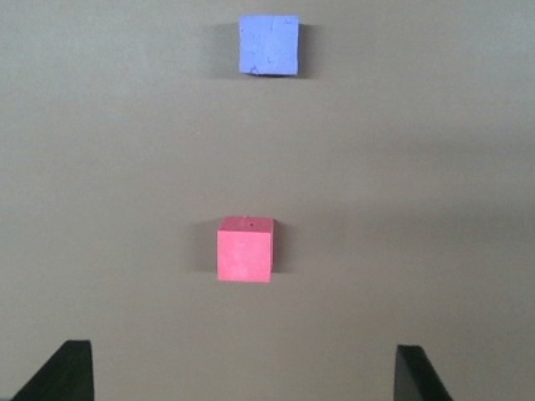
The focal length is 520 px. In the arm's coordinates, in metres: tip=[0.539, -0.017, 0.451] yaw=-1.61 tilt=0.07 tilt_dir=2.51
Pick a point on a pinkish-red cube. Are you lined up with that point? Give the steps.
Pinkish-red cube: at (244, 237)
Spot straight below the gripper: (282, 177)
Offset right in the picture ≈ -0.043 m
Offset up in the picture ≈ -0.059 m
Picture right, in the arm's axes = (cos(yaw), sin(yaw)) = (cos(-1.61), sin(-1.61)) = (-0.039, -0.999)
Picture up, in the arm's axes = (-sin(yaw), cos(yaw)) = (0.999, -0.039)
Move = offset right × picture right + offset up × picture up = -0.043 × (-0.039, -0.999) + (-0.059) × (0.999, -0.039) = (-0.057, 0.045) m
Target = tip + move = (0.539, -0.017) + (-0.057, 0.045) = (0.482, 0.028) m
Length of the move = √((-0.057)² + 0.045²) = 0.073 m
Lined up (within 0.02 m)? 0.073 ≥ 0.02, so no
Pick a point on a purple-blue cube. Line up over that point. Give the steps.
Purple-blue cube: at (268, 36)
Spot straight below the gripper: (282, 177)
Offset right in the picture ≈ -0.010 m
Offset up in the picture ≈ 0.156 m
Picture right, in the arm's axes = (cos(yaw), sin(yaw)) = (cos(-1.61), sin(-1.61)) = (-0.039, -0.999)
Picture up, in the arm's axes = (-sin(yaw), cos(yaw)) = (0.999, -0.039)
Move = offset right × picture right + offset up × picture up = -0.010 × (-0.039, -0.999) + 0.156 × (0.999, -0.039) = (0.156, 0.004) m
Target = tip + move = (0.539, -0.017) + (0.156, 0.004) = (0.695, -0.013) m
Length of the move = √(0.156² + 0.004²) = 0.156 m
Lined up already (within 0.02 m)? 0.156 ≥ 0.02, so no
